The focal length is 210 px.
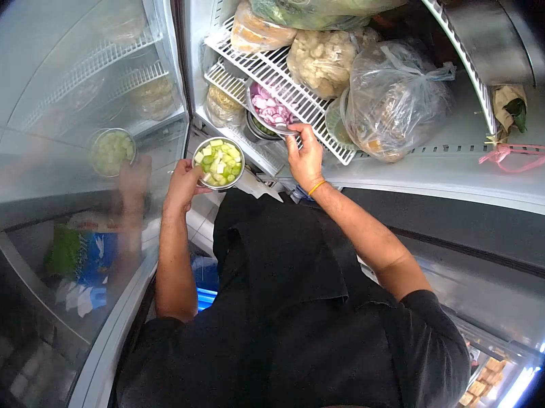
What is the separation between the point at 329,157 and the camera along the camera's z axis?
1.722ft

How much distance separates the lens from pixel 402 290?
285 mm

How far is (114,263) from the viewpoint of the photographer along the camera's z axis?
68.5cm

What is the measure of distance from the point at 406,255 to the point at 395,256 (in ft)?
0.083

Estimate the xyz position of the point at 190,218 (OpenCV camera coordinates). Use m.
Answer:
(-0.546, 0.097, 1.317)

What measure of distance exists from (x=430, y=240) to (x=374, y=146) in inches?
14.71

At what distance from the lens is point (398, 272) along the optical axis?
1.042 ft

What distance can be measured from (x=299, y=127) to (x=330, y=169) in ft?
0.534

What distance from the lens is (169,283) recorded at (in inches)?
13.83

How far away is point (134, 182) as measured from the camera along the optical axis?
97.5 cm

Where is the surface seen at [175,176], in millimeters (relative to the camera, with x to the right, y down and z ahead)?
(-211, -61, 419)

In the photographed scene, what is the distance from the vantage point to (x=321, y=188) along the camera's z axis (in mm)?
435

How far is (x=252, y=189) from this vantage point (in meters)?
1.338

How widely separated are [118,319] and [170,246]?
19.0 centimetres

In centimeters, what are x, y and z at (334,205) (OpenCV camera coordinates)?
(12.8, 0.3, 42.1)

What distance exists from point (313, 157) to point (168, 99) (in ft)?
1.926

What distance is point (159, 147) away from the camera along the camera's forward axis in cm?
105.8
